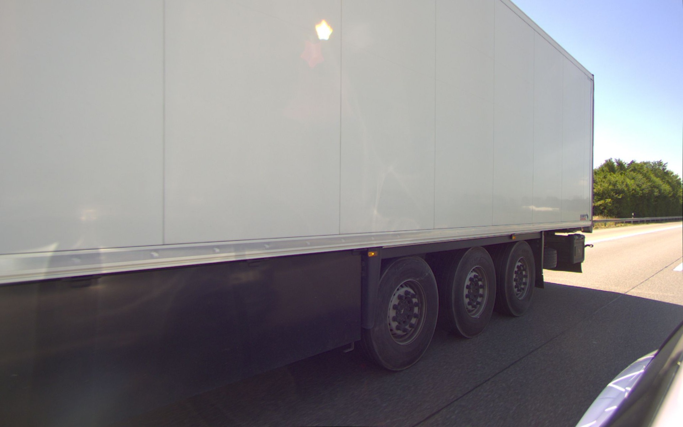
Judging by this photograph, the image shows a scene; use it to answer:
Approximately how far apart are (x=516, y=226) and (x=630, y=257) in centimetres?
948

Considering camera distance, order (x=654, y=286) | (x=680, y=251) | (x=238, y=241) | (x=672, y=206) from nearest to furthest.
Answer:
(x=238, y=241) → (x=654, y=286) → (x=680, y=251) → (x=672, y=206)

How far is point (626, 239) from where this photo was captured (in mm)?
17676

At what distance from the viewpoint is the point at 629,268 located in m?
8.93

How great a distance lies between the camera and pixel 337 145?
2.59 metres

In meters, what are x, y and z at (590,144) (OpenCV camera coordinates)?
(4.81, -1.19, 6.70)

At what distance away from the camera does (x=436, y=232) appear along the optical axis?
330 cm

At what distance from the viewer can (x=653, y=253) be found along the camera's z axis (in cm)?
1205

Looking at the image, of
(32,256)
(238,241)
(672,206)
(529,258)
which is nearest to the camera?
(32,256)

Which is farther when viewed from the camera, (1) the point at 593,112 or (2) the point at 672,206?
(2) the point at 672,206

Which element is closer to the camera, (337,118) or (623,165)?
(337,118)

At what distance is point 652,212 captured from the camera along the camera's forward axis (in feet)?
184

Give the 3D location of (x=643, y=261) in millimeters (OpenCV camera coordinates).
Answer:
(9040, 1460, 10417)

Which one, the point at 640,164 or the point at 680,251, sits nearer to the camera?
the point at 680,251

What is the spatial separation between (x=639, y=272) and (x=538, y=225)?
18.5 ft

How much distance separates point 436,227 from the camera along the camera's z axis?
3279 millimetres

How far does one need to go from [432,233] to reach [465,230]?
1.76ft

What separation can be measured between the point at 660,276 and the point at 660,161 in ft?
261

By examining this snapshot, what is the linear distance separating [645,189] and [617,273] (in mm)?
56737

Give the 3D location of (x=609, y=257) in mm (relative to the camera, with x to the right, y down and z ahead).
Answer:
(8550, 1437, 11094)

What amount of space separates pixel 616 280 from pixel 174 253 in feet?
29.0

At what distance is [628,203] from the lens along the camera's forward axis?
45.6m

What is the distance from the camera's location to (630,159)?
54.8 metres
